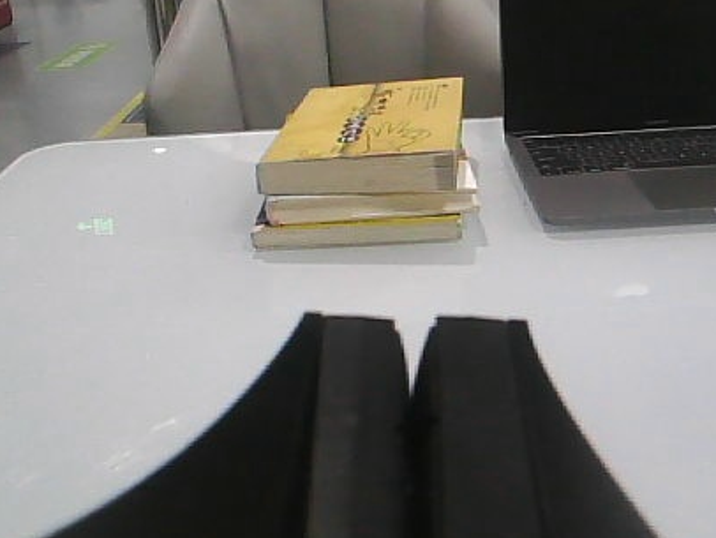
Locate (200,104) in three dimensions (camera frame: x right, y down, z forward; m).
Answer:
(-0.194, -0.202, 1.065)

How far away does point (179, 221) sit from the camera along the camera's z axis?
0.696 m

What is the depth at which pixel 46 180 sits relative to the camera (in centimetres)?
80.7

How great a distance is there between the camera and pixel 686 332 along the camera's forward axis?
491 millimetres

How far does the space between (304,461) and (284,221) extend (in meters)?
0.548

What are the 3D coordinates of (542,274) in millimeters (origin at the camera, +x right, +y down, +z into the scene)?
(122, 4, 570)

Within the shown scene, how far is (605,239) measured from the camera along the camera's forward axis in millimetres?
611

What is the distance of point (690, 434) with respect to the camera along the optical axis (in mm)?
412

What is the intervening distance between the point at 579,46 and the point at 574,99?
0.163ft

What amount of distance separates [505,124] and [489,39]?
1.002 feet

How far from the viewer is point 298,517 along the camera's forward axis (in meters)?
0.079

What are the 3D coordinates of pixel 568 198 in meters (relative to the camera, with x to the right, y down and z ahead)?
(0.163, -0.054, 0.659)

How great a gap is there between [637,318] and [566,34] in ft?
1.202

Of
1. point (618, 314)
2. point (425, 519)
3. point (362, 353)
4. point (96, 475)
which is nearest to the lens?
point (425, 519)

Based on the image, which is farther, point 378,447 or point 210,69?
point 210,69

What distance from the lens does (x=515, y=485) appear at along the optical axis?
0.270 feet

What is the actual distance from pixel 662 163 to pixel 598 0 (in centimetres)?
17.3

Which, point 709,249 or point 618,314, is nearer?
point 618,314

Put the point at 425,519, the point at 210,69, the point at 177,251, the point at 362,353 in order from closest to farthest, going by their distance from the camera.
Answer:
the point at 425,519, the point at 362,353, the point at 177,251, the point at 210,69

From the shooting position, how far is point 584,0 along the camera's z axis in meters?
0.769

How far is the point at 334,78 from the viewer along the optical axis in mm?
1153

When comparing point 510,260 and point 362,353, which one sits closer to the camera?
point 362,353
